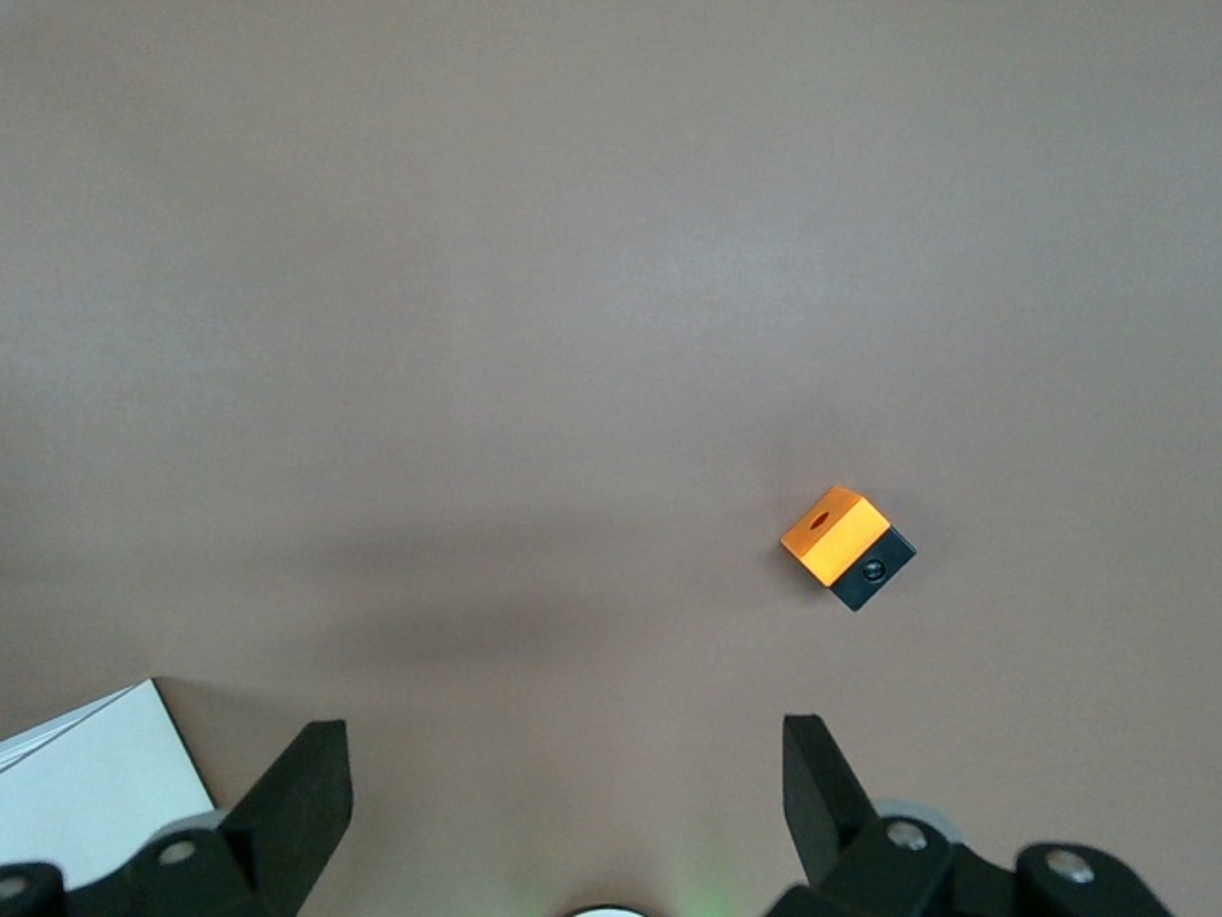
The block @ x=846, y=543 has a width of 0.088 m.
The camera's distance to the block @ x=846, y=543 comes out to 0.585 m.
